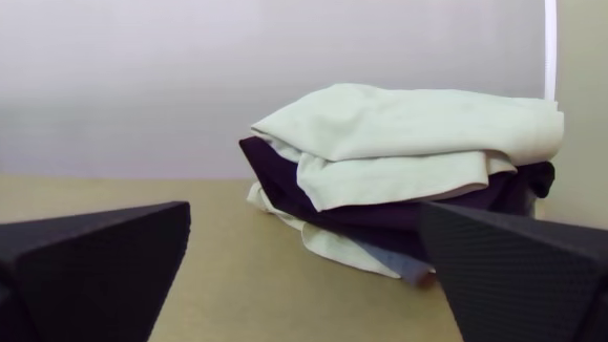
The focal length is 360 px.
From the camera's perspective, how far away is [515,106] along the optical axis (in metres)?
0.254

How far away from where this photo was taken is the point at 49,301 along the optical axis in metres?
0.047

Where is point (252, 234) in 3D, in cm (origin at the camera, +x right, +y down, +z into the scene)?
(-5.8, 7.3, 40.4)

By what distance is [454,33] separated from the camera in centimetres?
58.3

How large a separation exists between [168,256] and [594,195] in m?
0.775

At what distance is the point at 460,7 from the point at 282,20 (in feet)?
1.074

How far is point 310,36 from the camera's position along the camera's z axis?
0.584 m

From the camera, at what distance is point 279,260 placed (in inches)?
13.92

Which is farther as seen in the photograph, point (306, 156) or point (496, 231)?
point (306, 156)

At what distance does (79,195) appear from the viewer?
19.61 inches

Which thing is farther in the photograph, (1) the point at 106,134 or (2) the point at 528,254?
(1) the point at 106,134

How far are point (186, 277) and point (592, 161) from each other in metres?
0.771

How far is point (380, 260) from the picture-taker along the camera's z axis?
315 mm

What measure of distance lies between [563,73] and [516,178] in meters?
0.562

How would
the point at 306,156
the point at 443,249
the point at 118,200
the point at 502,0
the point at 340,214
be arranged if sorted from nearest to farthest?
the point at 443,249
the point at 340,214
the point at 306,156
the point at 118,200
the point at 502,0

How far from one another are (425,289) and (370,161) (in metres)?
0.125

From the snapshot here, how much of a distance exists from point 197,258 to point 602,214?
70.0cm

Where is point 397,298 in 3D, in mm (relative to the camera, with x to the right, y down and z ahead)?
(78, 110, 287)

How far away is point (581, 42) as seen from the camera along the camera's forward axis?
0.543 metres

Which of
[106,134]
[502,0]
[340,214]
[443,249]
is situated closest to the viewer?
[443,249]

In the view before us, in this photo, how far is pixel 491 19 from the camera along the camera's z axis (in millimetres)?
572

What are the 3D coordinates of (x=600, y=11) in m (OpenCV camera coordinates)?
(0.595, -0.292, 0.483)

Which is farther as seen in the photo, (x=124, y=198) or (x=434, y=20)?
(x=434, y=20)
